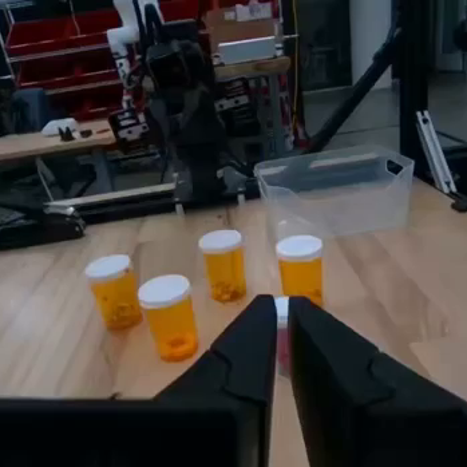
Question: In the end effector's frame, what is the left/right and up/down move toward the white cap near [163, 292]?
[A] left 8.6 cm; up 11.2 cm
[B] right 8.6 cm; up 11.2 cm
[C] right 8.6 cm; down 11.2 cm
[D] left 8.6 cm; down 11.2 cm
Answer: D

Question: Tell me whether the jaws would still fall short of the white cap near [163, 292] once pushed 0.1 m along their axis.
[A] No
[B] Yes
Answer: B

